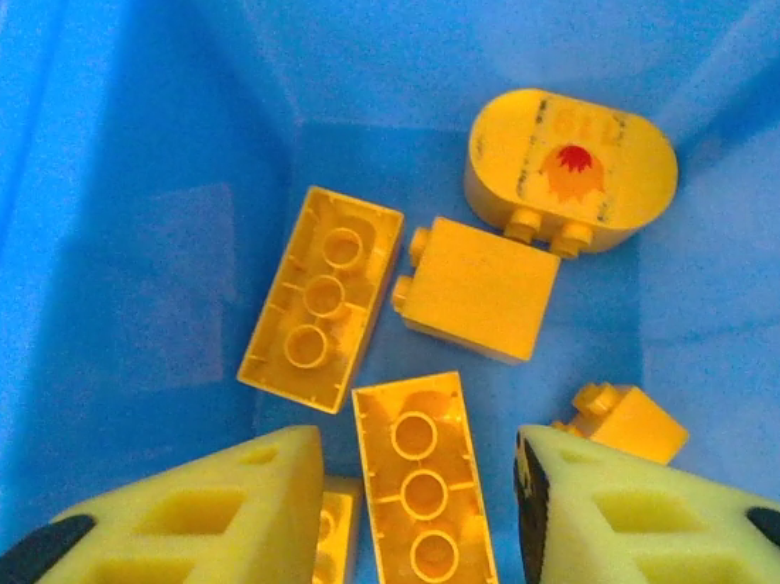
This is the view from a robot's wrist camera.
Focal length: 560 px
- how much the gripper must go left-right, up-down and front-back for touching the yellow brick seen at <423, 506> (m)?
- 0.002 m to the right, 0.059 m down, 0.037 m forward
